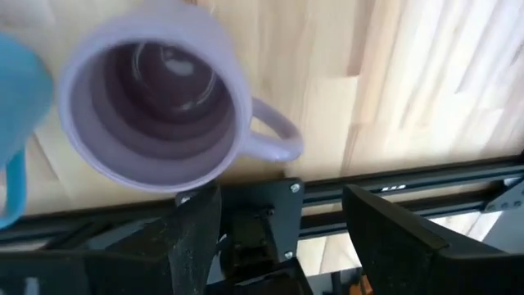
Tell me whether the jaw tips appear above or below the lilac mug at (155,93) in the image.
below
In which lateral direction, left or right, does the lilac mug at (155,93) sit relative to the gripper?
left
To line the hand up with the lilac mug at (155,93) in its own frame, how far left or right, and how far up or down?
left: 0.088 m and up: 0.025 m
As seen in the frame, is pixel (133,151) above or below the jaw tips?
above
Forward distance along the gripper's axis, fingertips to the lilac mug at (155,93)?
roughly 0.102 m
